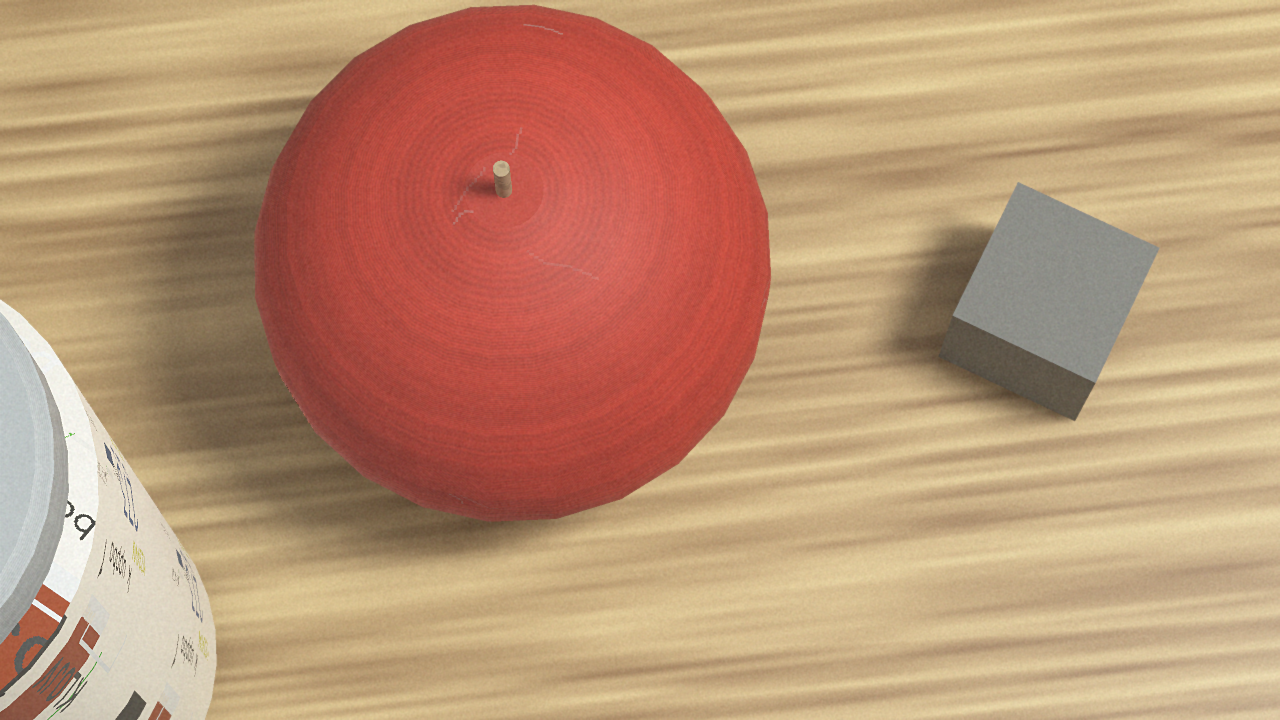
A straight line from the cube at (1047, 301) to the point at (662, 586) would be 82mm long.
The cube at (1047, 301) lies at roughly 537mm from the camera.
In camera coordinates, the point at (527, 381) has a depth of 489mm.
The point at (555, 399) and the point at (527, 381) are 6mm apart.
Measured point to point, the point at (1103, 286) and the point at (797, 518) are 66mm apart.
